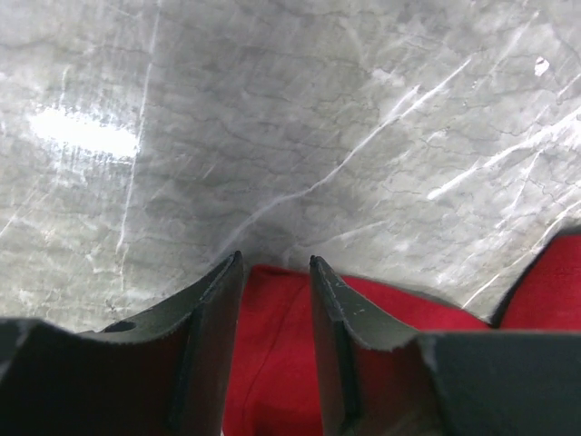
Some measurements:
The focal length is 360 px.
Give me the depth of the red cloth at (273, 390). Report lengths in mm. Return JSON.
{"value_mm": 188}
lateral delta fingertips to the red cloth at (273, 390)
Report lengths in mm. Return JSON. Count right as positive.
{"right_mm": -2}
